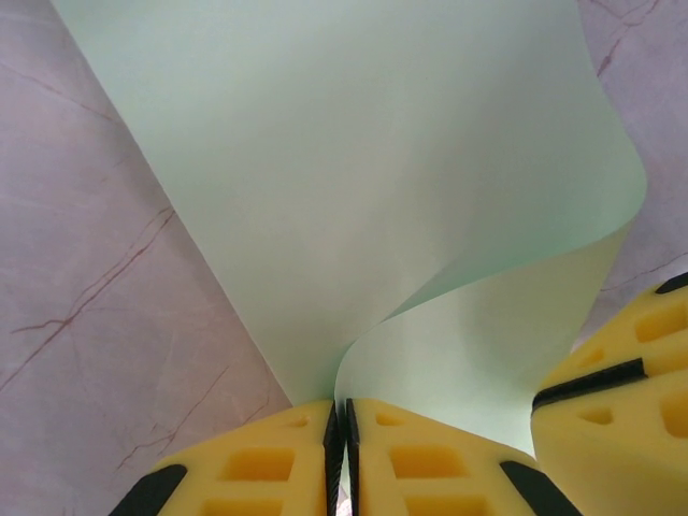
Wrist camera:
What is the forward (approach-axis) distance from the jaw tips to the pale green paper at pixel (361, 158)?
1.4cm
How big is the sideways gap from the hand to the pale green paper at pixel (361, 158), and which way?
0.4cm to the right
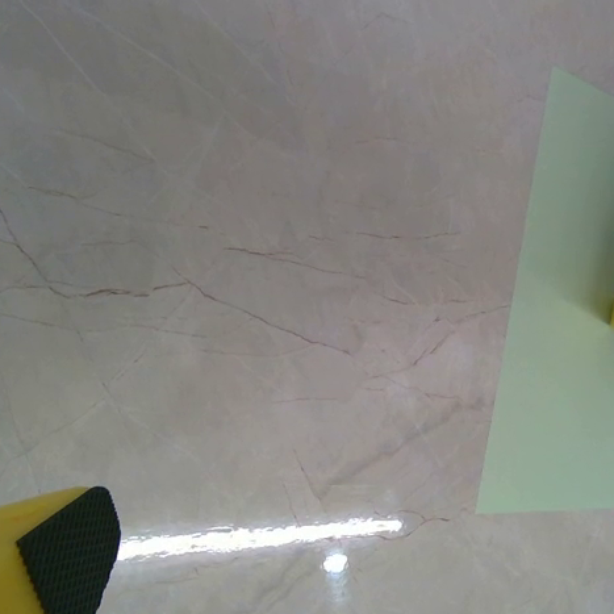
What is the forward (approach-axis) distance from the jaw tips to the pale green paper at pixel (596, 420)?
13.0cm
How big is the sideways gap from the hand to the pale green paper at pixel (596, 420), and which way?
11.1cm to the right
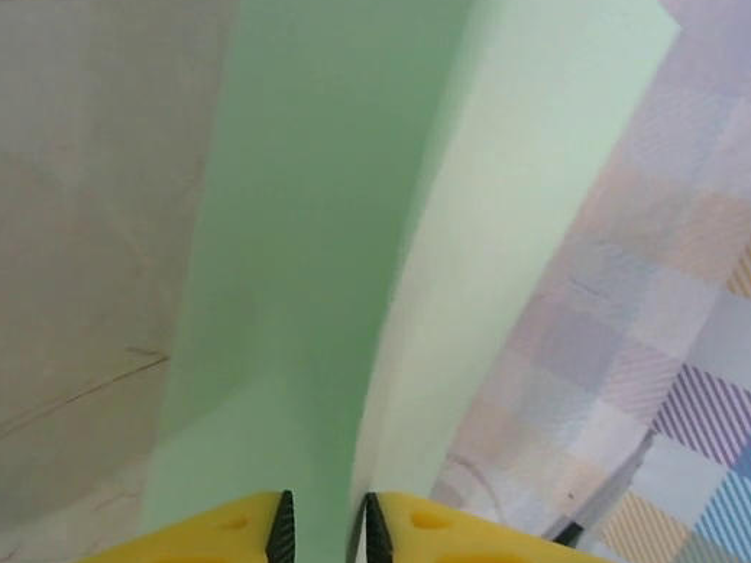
What is the forward (approach-axis) distance from the jaw tips to the green paper at pixel (343, 48)?
3.2cm
